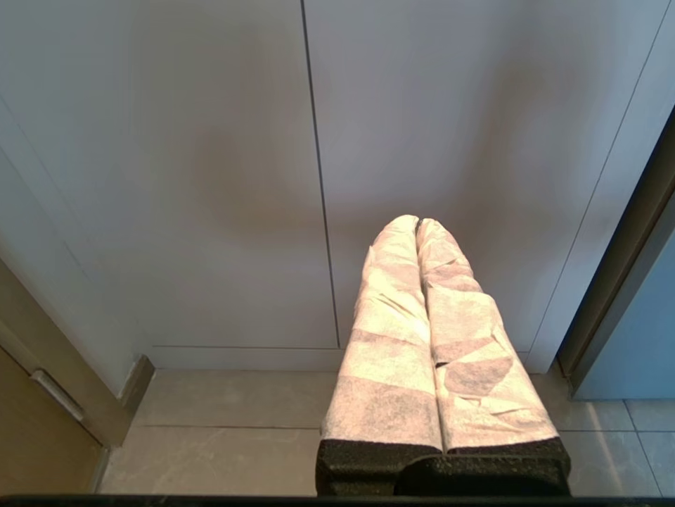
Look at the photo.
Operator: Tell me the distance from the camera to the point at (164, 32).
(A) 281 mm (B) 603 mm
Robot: (B)
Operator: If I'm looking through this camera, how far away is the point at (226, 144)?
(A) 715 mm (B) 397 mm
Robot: (A)
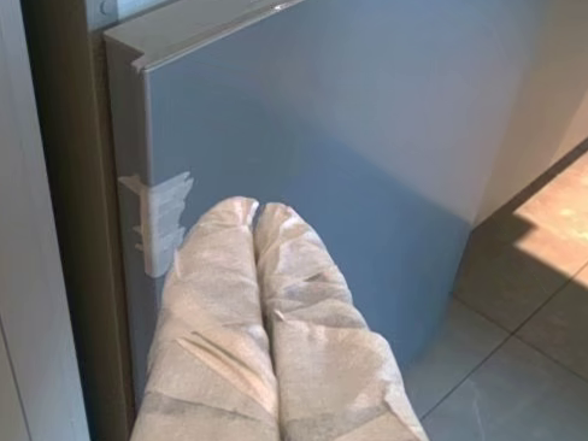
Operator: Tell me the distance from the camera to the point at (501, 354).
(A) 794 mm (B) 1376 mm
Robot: (B)
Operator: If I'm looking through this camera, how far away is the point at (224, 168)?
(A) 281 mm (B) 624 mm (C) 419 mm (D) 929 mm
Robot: (B)
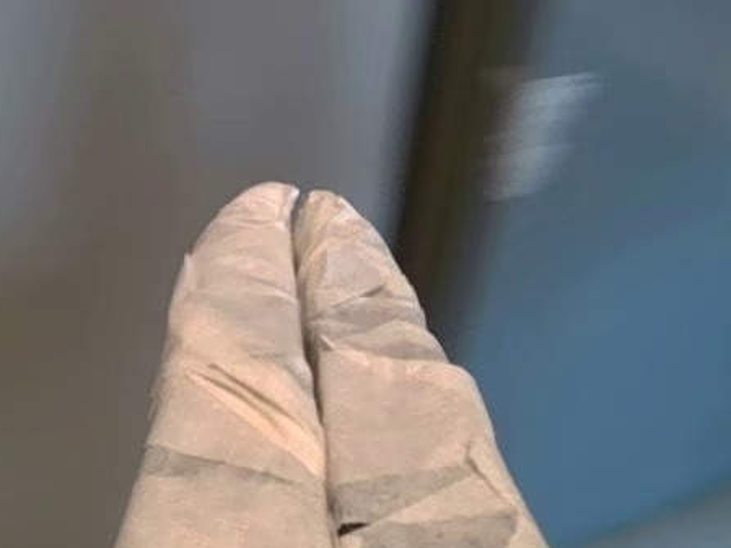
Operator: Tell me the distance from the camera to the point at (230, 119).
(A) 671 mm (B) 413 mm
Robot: (A)
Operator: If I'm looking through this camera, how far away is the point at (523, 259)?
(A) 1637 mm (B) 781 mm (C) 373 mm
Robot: (B)
